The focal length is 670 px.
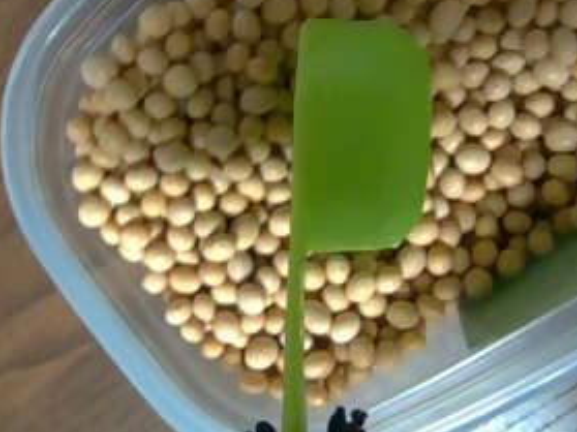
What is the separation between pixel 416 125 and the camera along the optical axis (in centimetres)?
11.5

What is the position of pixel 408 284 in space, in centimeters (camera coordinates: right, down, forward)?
(2.8, 1.6, 15.6)

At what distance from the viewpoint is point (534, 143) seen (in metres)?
0.156

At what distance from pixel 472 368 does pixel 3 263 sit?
164mm

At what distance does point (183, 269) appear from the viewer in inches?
5.96

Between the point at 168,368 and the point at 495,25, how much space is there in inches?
4.11

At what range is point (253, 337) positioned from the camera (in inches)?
6.07

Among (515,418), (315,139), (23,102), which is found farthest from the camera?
(515,418)

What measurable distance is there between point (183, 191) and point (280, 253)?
2.6 cm

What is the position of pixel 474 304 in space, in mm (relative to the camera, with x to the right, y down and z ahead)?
(42, 20, 152)

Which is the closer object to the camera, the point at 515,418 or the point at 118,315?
the point at 118,315

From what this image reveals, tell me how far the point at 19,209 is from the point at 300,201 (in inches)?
2.50

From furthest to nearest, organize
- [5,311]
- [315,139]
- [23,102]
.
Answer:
[5,311] → [23,102] → [315,139]

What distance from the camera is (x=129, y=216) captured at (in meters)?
0.147

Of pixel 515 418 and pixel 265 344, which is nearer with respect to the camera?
pixel 265 344

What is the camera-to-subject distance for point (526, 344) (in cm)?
13.1

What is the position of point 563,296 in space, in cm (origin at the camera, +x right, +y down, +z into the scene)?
(5.5, 1.6, 13.4)

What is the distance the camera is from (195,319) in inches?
6.01

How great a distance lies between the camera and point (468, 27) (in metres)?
0.150

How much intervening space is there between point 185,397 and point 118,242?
1.47 inches

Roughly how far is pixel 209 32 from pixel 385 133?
0.051 meters

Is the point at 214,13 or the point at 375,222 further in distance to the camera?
the point at 214,13

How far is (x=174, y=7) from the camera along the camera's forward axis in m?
0.142
